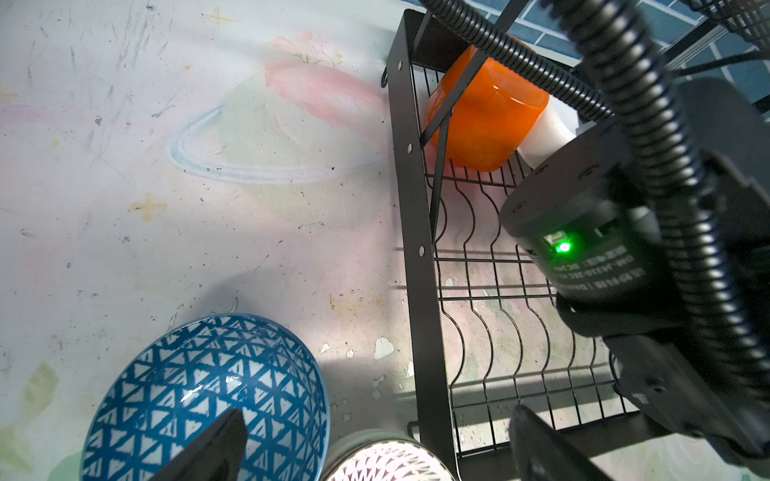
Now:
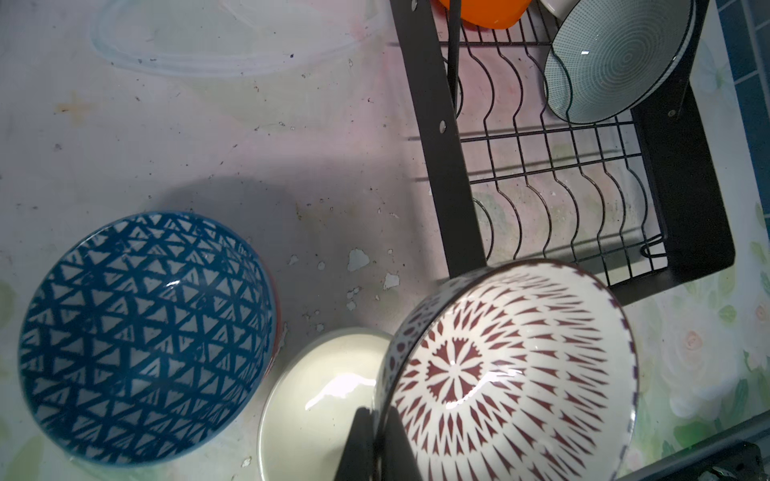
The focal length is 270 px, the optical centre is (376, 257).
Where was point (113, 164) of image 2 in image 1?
[172, 256]
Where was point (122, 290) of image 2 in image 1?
[174, 382]
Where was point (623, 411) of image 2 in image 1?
out of view
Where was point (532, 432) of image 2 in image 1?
out of view
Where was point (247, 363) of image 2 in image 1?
[288, 463]
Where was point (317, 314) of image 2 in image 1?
[344, 405]
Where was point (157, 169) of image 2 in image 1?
[210, 260]
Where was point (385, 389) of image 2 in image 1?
moved
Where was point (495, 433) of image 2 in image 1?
out of view
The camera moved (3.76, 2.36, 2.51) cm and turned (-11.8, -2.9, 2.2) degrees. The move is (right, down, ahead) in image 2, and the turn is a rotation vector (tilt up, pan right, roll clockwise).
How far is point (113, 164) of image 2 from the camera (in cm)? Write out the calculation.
In image 1: (172, 256)
Lens distortion: small
With the camera's turn undone = (172, 256) rotated by (11.8, 2.9, -2.2) degrees = (188, 208)
Parallax in x = 188 - 113 = 75 px
Pixels from centre = 188 - 376 = -188 px
Depth = (focal length × move right - pixels from centre × move ahead) / parallax = (270 × 3.76 - (-188) × 2.51) / 75 = (1015.2 - (-471.88)) / 75 = 1487.08 / 75 = 19.8 cm
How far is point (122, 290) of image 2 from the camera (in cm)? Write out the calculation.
In image 1: (174, 382)
Lens distortion: small, but non-square pixels can throw off triangulation
Depth by eye ≈ 16.3 cm
